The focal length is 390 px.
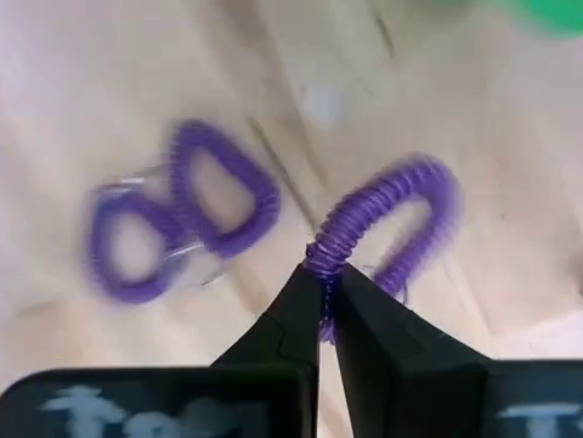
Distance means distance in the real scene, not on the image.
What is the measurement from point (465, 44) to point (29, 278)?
0.21m

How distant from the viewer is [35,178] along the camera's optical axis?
174 millimetres

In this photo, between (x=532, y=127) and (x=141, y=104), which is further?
(x=141, y=104)

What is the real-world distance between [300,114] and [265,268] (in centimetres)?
6.5

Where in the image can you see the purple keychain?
(386, 225)

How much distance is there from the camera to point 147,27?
5.70 inches

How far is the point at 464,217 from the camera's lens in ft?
0.48

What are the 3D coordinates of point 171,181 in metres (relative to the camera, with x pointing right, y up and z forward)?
(-0.049, 0.015, 0.161)

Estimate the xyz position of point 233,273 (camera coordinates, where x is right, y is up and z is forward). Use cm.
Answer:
(-2.5, -2.3, 17.1)

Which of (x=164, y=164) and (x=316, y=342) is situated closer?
(x=316, y=342)

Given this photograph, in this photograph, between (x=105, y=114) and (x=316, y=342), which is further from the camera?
(x=105, y=114)

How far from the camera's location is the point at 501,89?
13.0cm

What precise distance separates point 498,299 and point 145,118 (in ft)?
0.51

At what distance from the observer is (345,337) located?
0.09 meters

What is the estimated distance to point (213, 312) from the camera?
0.18 m

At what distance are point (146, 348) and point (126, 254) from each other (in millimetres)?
50

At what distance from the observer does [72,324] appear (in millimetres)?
198

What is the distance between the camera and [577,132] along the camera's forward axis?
0.426ft
